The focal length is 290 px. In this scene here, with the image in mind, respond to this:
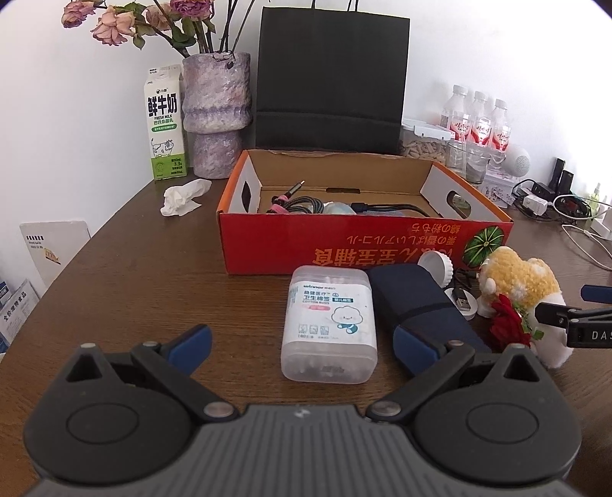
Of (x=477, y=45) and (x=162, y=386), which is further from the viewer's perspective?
(x=477, y=45)

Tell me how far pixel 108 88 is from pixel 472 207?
0.800m

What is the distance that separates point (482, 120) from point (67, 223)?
1192mm

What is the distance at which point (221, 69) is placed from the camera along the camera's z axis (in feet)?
1.279

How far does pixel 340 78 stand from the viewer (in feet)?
1.349

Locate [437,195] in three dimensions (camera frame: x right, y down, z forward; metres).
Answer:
(0.226, -0.102, 0.437)

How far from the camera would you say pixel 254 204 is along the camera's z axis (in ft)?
1.282

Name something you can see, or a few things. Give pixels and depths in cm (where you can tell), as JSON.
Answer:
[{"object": "yellow-and-white plush toy", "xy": [520, 283], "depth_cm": 21.1}, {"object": "crumpled tissue", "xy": [183, 193], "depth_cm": 40.7}, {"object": "dark blue pouch", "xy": [416, 301], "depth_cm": 22.2}, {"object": "clear cotton-swab box", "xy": [328, 325]}, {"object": "brown table", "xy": [145, 275], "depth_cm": 28.0}, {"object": "white round cap", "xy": [436, 263], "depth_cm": 26.4}]

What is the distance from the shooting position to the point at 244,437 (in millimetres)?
49

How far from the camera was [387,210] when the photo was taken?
0.380 m

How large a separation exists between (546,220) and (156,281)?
0.751 m

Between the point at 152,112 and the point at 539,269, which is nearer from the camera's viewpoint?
the point at 539,269

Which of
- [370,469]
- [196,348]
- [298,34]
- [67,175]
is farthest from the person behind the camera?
[67,175]

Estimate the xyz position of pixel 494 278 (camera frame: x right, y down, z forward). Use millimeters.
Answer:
(181, 21, 226)

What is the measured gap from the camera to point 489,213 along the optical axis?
31.4 cm

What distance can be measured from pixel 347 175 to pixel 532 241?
0.359 m

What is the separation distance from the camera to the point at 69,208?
0.663m

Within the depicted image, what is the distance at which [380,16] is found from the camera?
33.8 cm
